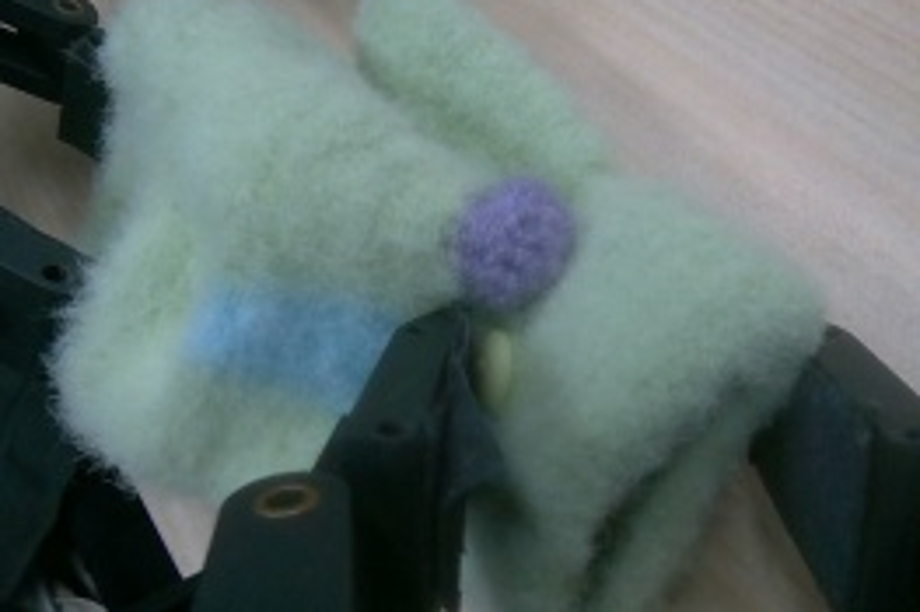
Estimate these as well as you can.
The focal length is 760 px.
**Question:** The camera is staying still. Which way should the fleece cloth near (313, 173) move so it's centred from side to side in the photo?
**Answer:** Right

**Question:** left or right: which way does the small purple pom-pom go to reach the fleece cloth near (313, 173)?
**Answer:** Left

**Question:** Given a 3 cm finger opening, is the small purple pom-pom too wide? Write 1 for yes and 0 for no.
**Answer:** 0

